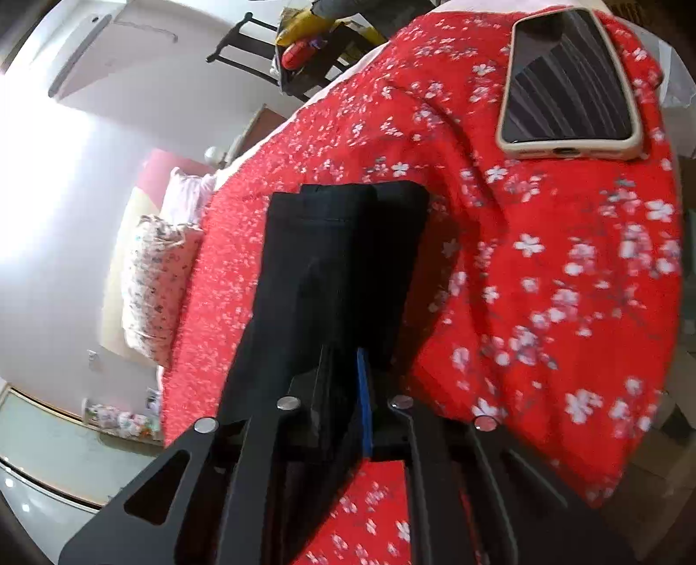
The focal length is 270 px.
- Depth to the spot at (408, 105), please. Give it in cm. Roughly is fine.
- 14 centimeters
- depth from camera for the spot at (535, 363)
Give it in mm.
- 71 millimeters
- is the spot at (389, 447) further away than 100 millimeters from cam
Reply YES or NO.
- NO
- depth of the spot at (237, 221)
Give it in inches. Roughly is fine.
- 23 inches
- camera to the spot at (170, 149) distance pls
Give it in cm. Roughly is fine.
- 143 centimeters
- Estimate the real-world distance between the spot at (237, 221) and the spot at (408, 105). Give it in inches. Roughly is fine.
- 21 inches
